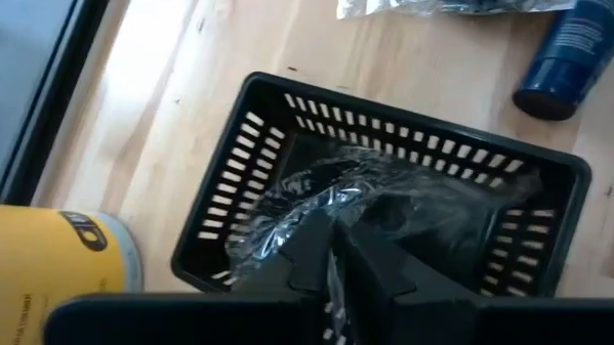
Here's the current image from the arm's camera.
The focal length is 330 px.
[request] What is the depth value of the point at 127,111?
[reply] roughly 264 mm
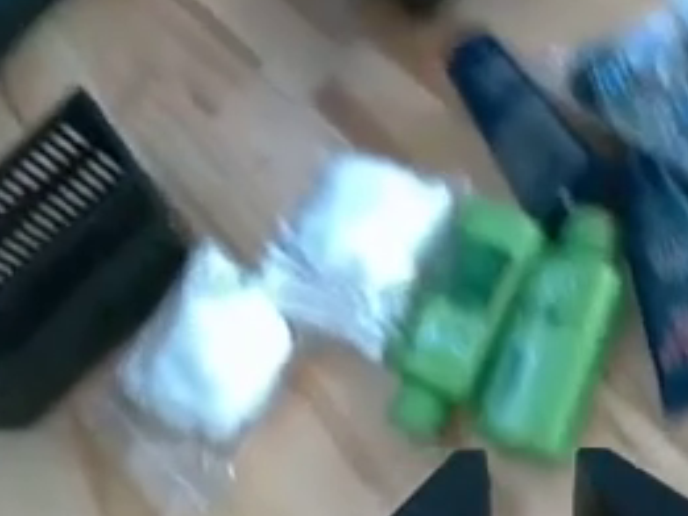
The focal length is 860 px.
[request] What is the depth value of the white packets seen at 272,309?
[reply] roughly 394 mm
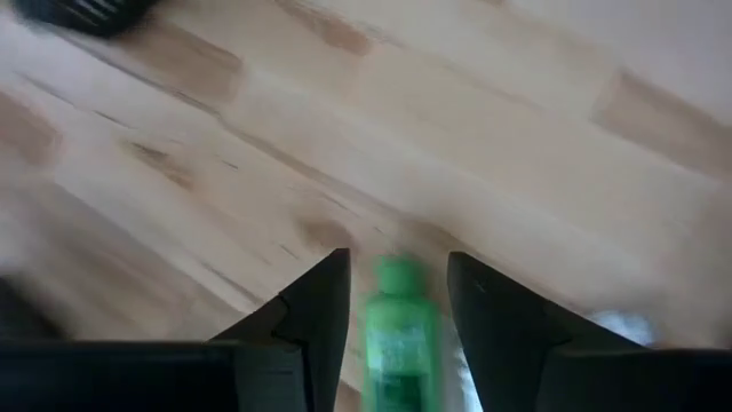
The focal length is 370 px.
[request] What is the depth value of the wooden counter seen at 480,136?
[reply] roughly 197 mm
